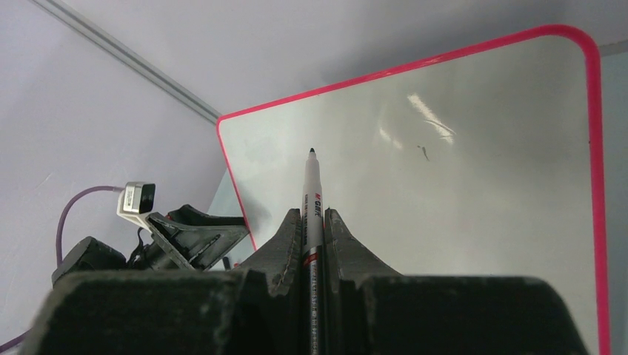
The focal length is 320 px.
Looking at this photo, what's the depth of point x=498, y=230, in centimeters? Roughly 24cm from the viewpoint.
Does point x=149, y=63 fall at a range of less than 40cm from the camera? No
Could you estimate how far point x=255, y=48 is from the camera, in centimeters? Around 62cm.
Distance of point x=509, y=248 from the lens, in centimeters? The camera is 23cm from point x=509, y=248.
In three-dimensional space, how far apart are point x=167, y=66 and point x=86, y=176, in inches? Roughly 12in in a straight line.
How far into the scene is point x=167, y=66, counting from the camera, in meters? Maybe 0.77m.
